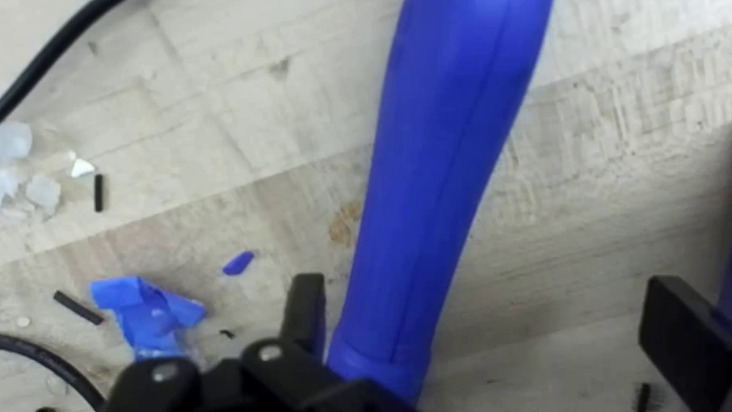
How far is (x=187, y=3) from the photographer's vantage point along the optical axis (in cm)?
19.4

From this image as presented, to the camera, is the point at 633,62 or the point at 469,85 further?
the point at 633,62

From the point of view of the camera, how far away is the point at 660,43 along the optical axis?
188 millimetres

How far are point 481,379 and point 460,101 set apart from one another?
13.2cm

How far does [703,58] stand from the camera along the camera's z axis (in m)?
0.19

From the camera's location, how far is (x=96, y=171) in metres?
0.21

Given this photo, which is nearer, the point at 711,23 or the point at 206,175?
the point at 711,23

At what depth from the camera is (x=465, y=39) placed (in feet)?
0.46

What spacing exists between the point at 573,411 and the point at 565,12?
15.5 cm

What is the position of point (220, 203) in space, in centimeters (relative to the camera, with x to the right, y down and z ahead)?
(-5.3, -0.1, 21.7)

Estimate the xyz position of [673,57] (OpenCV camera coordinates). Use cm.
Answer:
(9.7, -4.7, 18.9)

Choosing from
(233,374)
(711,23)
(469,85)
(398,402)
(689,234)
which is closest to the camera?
(398,402)

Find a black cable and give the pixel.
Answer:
(27,77)

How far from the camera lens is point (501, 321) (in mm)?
226

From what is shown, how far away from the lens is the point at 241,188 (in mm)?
214

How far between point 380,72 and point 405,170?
0.168ft

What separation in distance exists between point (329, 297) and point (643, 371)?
127 mm

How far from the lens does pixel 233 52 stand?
0.651 feet
